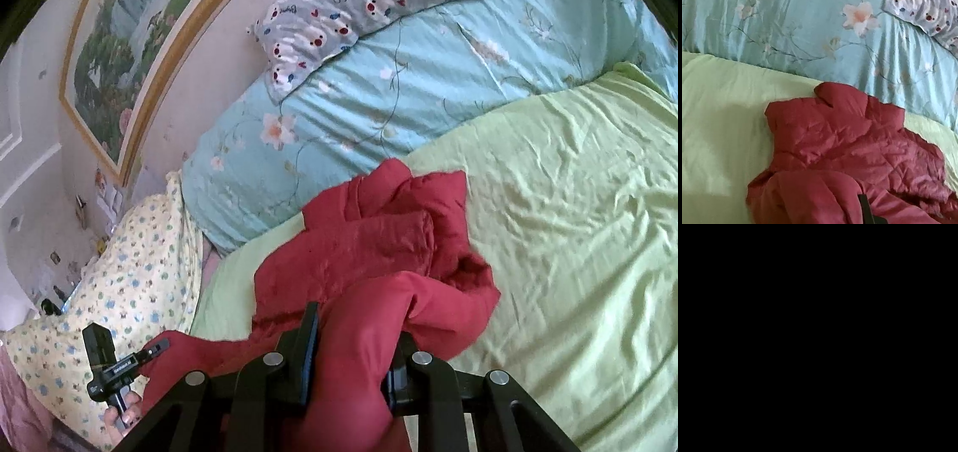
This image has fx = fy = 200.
the light blue floral quilt at (788, 12) camera distance (mm):
531
Distance (the dark red quilted jacket at (854, 147), the light blue floral quilt at (788, 12)) (mm):
413
farther item, point (699, 127) vs point (910, 3):
point (910, 3)
farther from viewpoint point (828, 128) vs point (757, 42):
point (757, 42)
point (787, 53) distance to camera (mm):
615
point (713, 119) distance from lens (mm):
403
